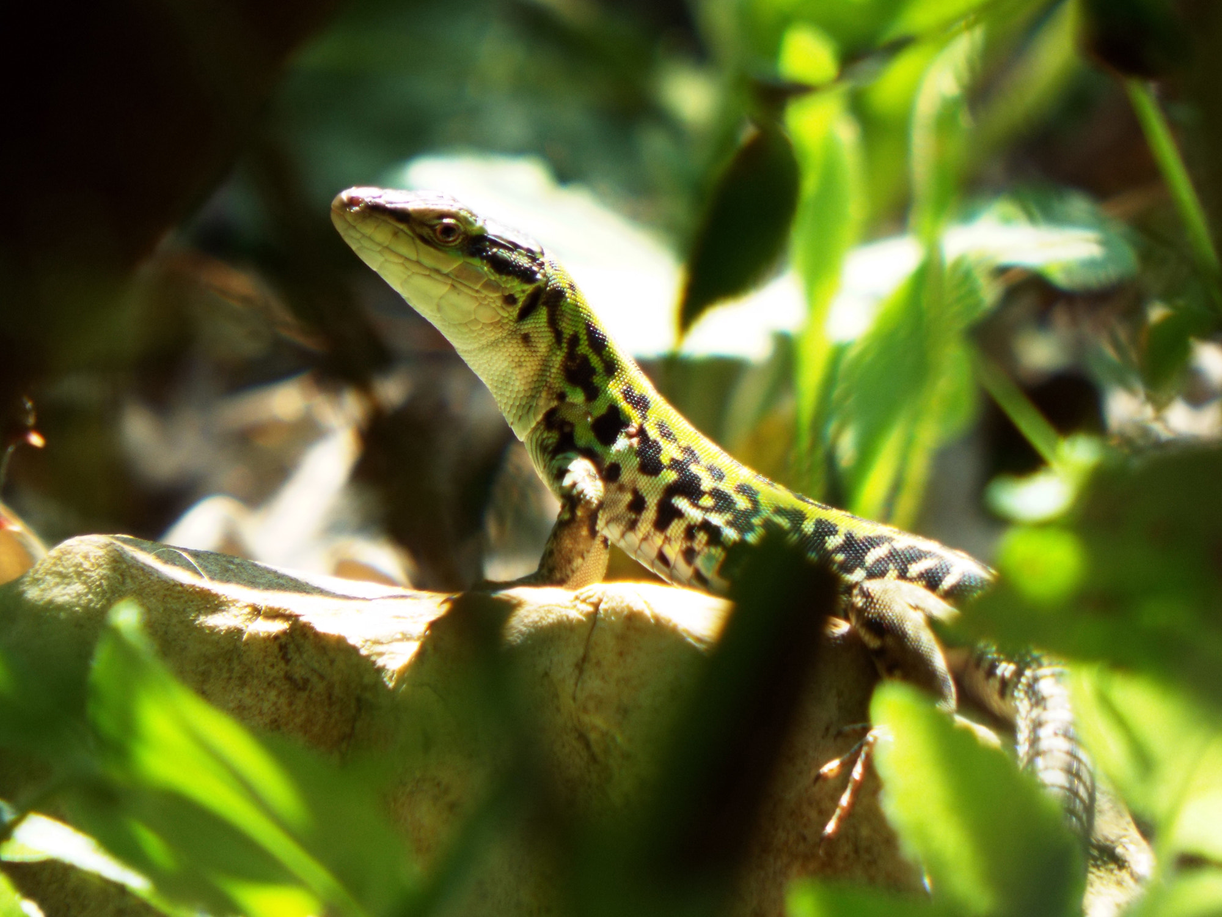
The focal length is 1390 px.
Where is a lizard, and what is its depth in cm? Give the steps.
Position in the image: (685, 474)
Endpoints: (331, 205), (1089, 786)
Span in pixels = sqrt((1089 - 331)**2 + (786 - 205)**2) = 955 px
True span ~ 7.8 cm
Distance from the camera = focal length * true span / span in pixels = 1390 * 7.8 / 955 = 11.4 cm
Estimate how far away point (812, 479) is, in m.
0.115
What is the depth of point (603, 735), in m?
0.082
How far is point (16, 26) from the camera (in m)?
0.082
